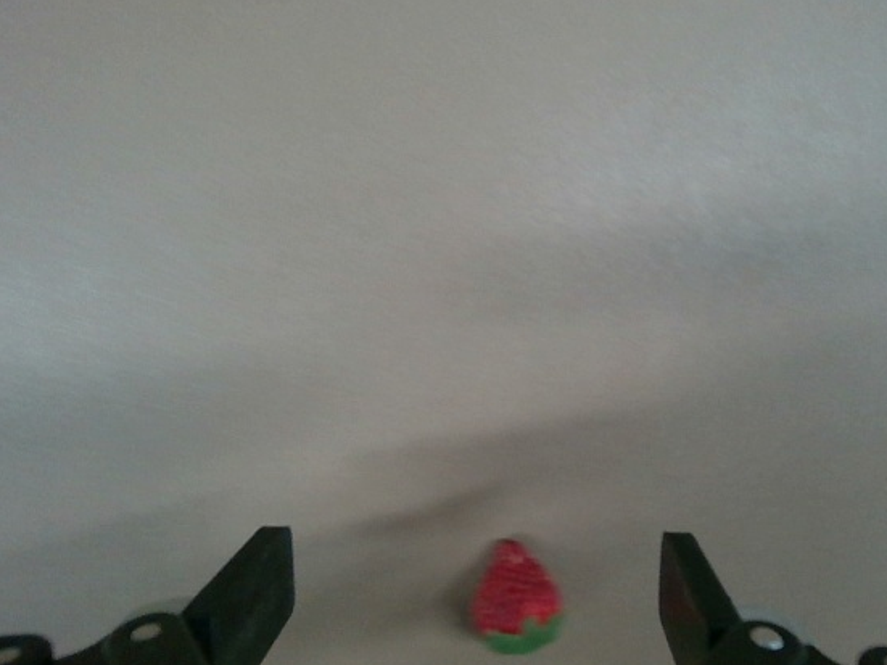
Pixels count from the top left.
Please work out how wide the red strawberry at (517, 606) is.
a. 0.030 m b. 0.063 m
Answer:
a
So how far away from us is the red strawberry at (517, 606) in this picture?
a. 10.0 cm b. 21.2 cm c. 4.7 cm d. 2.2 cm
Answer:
b
